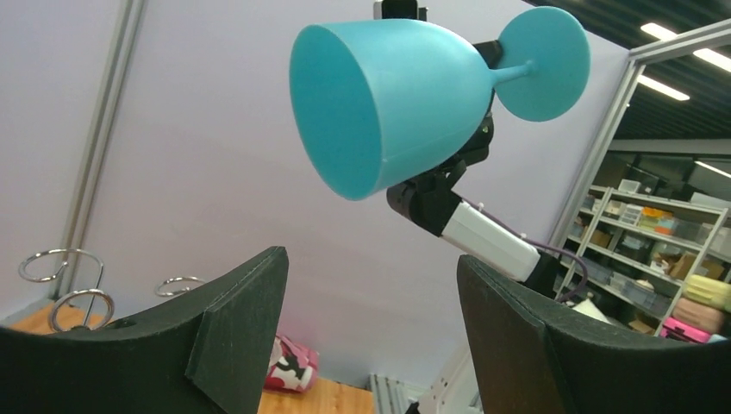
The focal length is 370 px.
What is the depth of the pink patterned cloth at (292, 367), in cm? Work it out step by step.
Real span ≈ 9.2 cm
Edge pixels: (288, 390), (298, 344)
Span in pixels = √((298 - 288)² + (390 - 344)²) = 47 px
Depth = focal length · real span / span in pixels = 370 · 9.2 / 47 = 72.4 cm
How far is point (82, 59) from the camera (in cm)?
66.4
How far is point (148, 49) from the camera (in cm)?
73.9
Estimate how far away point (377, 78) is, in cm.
14.1
